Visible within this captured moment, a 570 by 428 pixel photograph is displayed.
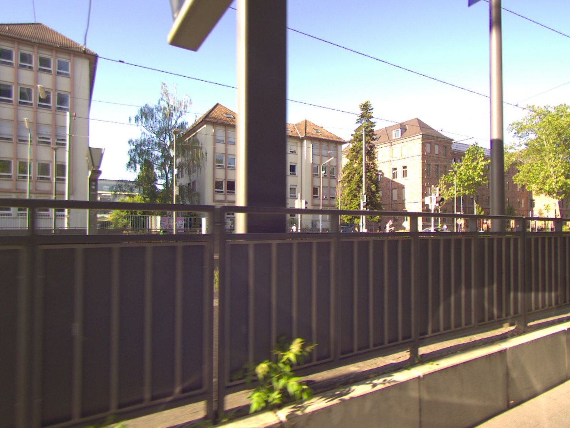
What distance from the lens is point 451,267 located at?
2.68 meters

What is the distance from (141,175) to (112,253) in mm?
26134

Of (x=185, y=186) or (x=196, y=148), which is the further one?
(x=185, y=186)

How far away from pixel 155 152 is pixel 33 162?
1783 centimetres

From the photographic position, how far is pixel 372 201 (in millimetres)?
47303

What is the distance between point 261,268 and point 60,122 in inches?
1262

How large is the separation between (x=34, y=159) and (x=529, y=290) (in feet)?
126

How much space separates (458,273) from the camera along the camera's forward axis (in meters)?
2.67

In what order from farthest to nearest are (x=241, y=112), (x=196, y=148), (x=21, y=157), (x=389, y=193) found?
(x=389, y=193), (x=196, y=148), (x=21, y=157), (x=241, y=112)

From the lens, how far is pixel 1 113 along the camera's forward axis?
100 ft

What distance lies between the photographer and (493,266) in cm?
300

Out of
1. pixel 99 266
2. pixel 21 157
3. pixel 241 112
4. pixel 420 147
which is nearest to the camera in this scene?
pixel 241 112

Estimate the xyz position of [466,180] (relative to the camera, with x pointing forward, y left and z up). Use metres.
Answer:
(28.75, -14.62, 2.60)

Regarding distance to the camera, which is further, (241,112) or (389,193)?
(389,193)

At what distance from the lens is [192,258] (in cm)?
1087

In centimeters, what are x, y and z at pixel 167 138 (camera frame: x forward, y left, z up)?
(4342, 1467, 900)

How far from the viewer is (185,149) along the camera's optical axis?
136 feet

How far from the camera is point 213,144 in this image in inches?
1792

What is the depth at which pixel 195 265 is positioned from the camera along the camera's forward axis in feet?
35.7

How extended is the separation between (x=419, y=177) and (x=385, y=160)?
812 cm

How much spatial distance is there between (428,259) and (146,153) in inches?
1623

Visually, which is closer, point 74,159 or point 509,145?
point 74,159

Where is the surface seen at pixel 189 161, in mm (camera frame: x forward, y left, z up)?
(41135, 11263, 5968)
